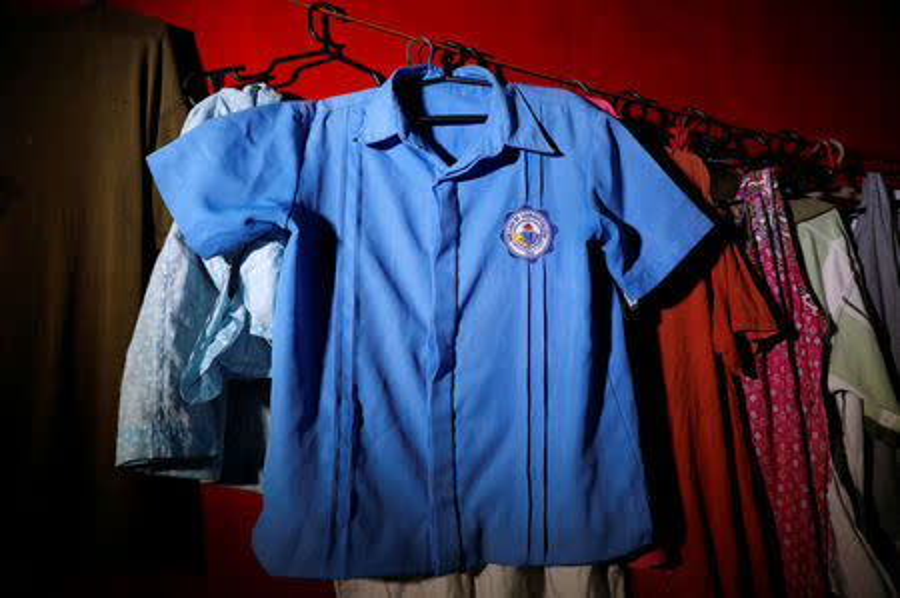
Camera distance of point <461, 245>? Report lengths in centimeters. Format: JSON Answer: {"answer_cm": 58.5}
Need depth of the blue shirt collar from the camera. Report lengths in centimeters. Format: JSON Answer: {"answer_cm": 59.0}
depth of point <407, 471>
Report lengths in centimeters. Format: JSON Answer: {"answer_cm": 53.7}
